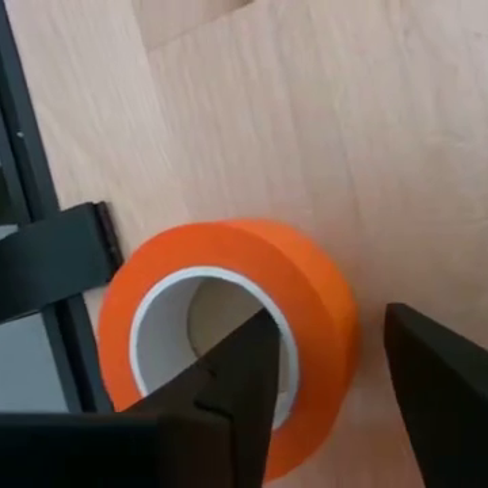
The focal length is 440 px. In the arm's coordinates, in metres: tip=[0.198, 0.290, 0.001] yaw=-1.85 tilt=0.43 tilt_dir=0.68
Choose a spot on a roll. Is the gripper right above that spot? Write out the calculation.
Roll: pixel (252, 252)
Going straight down, the gripper lands at: (332, 321)
Error right in the image ≈ -0.012 m
Error up in the image ≈ 0.019 m
Image right, in the arm's axes = (cos(yaw), sin(yaw)) = (cos(-1.85), sin(-1.85)) = (-0.276, -0.961)
Image up, in the arm's axes = (-sin(yaw), cos(yaw)) = (0.961, -0.276)
Move = error right × image right + error up × image up = -0.012 × (-0.276, -0.961) + 0.019 × (0.961, -0.276) = (0.022, 0.006) m
Goal = tip + move = (0.198, 0.290) + (0.022, 0.006) = (0.220, 0.296) m
Distance to move = √(0.022² + 0.006²) = 0.023 m
Lined up (within 0.02 m)? 0.023 ≥ 0.02, so no
